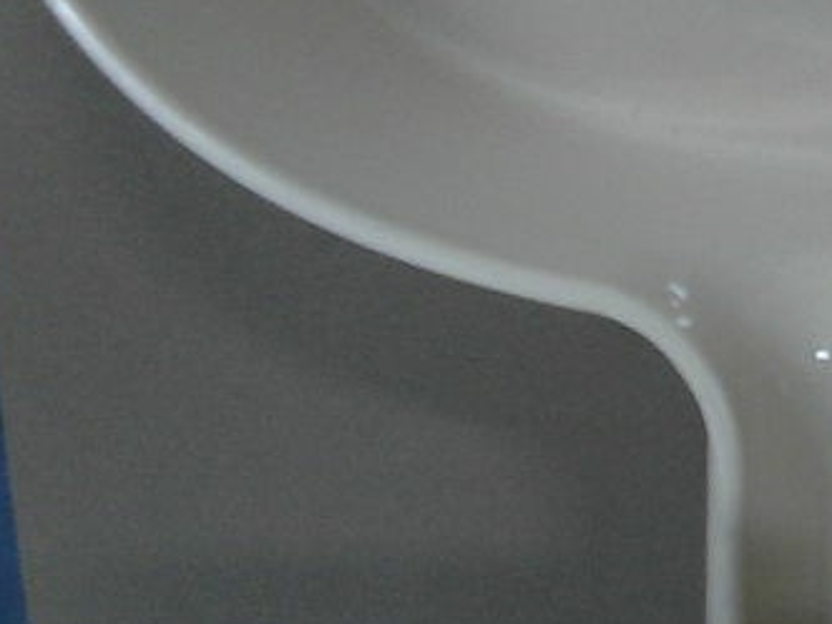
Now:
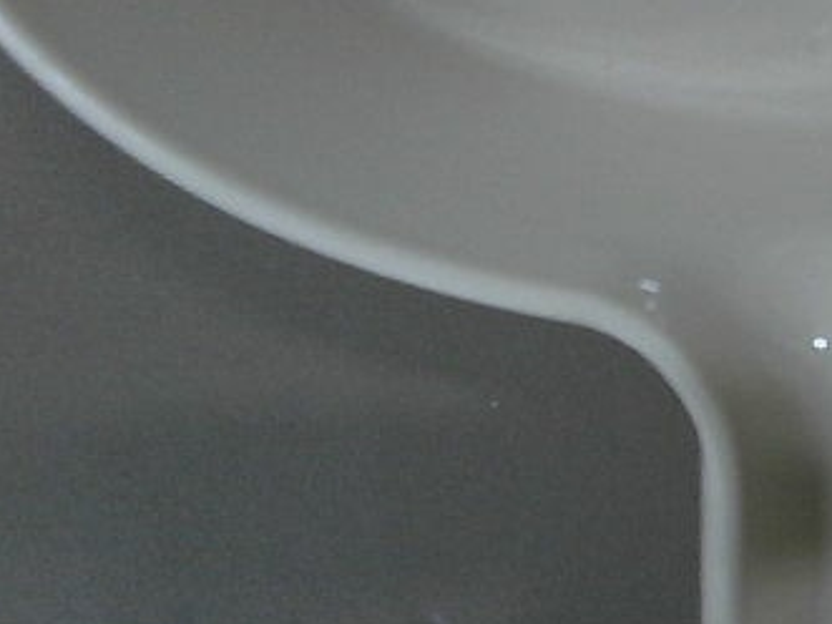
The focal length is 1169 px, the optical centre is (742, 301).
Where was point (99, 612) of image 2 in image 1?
[416, 562]
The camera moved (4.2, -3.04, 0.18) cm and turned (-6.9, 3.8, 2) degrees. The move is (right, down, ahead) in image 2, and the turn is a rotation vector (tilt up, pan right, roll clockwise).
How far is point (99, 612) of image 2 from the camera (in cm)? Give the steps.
Match in image 1: (416, 562)
Lens distortion: small
Without the rotation = (416, 562) rotated by (6.9, -3.8, -2) degrees = (345, 434)
Disparity in x = 345 - 99 = 246 px
Pixels from centre = 345 - 742 = -397 px
Depth = (focal length * move right - pixels from centre * move ahead) / disparity = (1169 * 4.2 - (-397) * 0.18) / 246 = (4909.8 - (-71.46)) / 246 = 4981.26 / 246 = 20.2 cm
